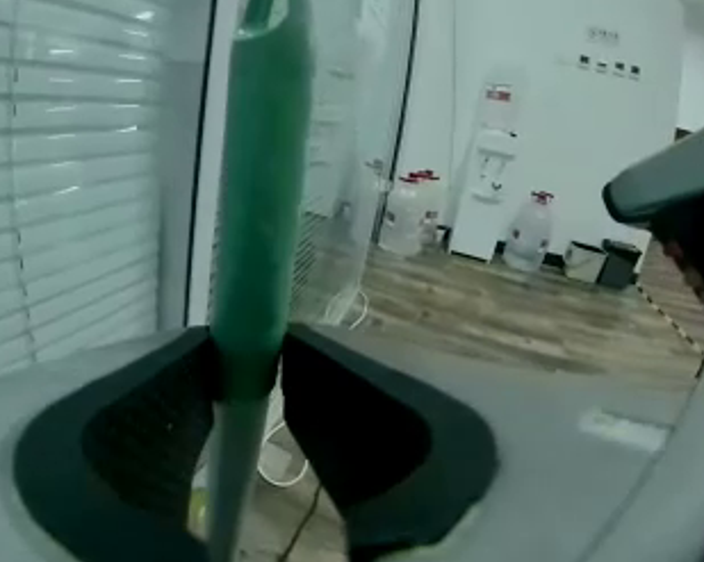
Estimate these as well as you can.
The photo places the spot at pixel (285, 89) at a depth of 6.1 cm.
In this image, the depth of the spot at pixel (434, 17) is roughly 201.3 cm.
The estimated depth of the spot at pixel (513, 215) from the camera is 252.7 cm.
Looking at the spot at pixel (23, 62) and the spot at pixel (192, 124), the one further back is the spot at pixel (192, 124).
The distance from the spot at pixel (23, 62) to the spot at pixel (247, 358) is 22.1 cm.
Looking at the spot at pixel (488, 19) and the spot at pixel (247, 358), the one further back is the spot at pixel (488, 19).
